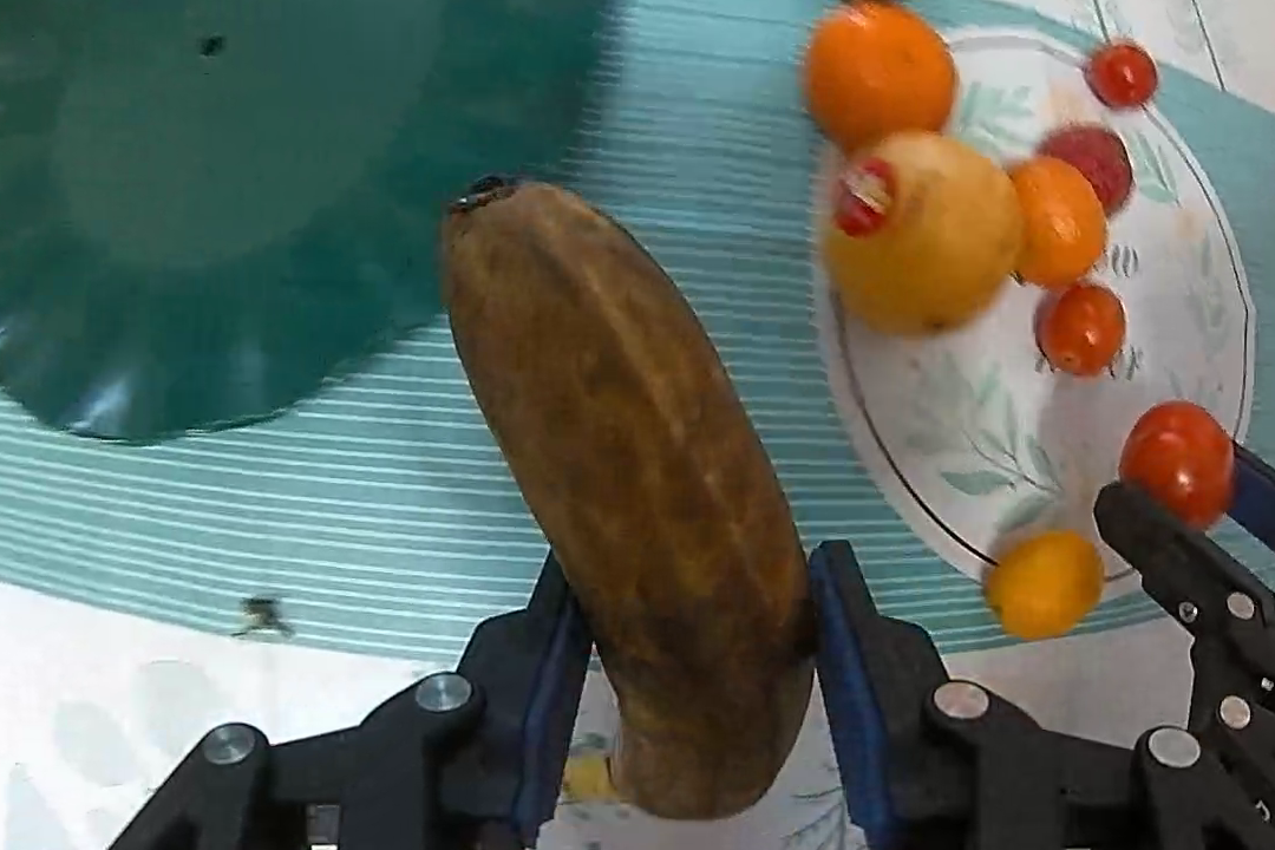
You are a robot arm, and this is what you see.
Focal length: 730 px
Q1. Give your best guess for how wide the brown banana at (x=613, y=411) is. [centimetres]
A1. Maybe 3.2cm.

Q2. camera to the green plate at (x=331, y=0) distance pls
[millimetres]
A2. I'd estimate 176mm.

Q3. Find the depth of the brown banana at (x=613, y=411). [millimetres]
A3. About 86mm.

